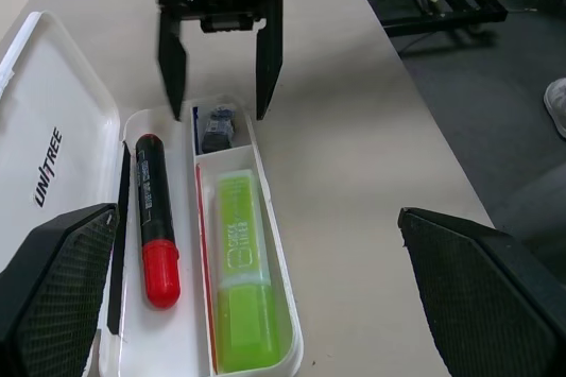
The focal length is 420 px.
Were the red marker at (156, 221) swapped with the green marker at (244, 255), would the red marker at (156, 221) move toward the right side of the frame? yes
With the least rotation, the arm should get the red marker at (156, 221) off the edge of the image. Should the camera yaw right or left? right
